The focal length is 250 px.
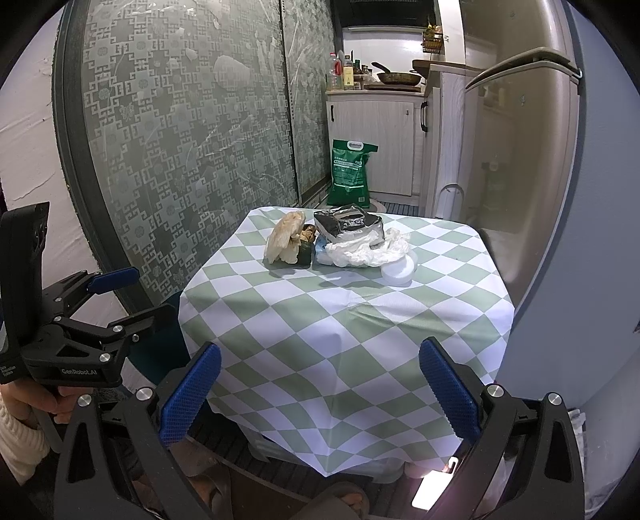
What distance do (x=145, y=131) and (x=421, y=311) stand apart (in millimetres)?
644

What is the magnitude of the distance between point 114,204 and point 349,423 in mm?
583

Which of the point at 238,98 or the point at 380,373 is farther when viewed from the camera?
the point at 238,98

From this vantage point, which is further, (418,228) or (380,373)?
(418,228)

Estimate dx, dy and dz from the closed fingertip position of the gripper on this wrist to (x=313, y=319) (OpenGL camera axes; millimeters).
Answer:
(-6, -1, -53)

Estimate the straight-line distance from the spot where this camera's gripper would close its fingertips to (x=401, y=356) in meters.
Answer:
0.076

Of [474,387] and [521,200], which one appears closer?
[474,387]

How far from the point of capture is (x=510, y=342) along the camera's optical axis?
0.218 m

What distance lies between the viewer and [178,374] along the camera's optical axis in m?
0.079

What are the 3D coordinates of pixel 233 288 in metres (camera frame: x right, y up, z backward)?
(-0.078, -0.017, -0.213)

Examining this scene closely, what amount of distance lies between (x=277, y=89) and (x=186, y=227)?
0.706m

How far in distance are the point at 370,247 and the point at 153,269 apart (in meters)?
0.560

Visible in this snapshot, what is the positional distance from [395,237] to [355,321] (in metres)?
0.099

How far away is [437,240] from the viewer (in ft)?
0.869

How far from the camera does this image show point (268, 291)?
20.6cm

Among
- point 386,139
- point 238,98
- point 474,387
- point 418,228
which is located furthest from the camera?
point 386,139

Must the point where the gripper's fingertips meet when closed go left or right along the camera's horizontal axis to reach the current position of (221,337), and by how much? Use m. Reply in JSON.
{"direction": "left", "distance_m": 0.088}

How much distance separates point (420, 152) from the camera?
1.236m

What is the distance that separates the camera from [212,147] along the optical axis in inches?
24.45

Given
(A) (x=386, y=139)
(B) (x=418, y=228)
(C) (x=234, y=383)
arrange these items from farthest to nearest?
1. (A) (x=386, y=139)
2. (B) (x=418, y=228)
3. (C) (x=234, y=383)

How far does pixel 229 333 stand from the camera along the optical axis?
0.652ft

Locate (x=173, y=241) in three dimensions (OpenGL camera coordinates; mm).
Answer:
(-393, 75, -576)

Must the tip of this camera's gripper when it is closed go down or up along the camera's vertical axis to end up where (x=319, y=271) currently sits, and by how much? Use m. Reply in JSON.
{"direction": "up", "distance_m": 0.035}

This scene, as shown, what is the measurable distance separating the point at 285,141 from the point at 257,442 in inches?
43.15

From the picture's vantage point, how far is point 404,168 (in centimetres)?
133.6

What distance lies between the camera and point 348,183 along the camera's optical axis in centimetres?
139.4

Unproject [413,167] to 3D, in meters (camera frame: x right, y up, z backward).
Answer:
(0.566, 0.615, -1.315)
